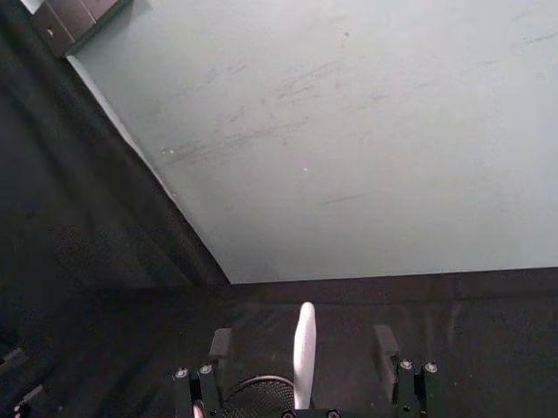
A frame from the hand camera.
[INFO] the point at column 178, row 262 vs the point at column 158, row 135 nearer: The point at column 158, row 135.
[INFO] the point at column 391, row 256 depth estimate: 80 centimeters.
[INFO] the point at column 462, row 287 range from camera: 36 centimeters.
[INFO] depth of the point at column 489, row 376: 28 centimeters.
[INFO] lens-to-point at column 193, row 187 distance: 92 centimeters.
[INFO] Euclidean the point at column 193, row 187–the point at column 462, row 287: 72 centimeters.
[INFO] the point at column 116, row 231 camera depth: 92 centimeters.
